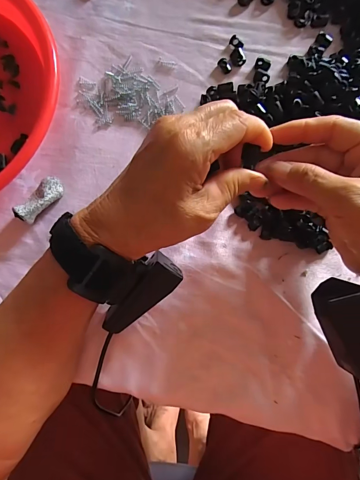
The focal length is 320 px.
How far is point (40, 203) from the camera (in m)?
0.277
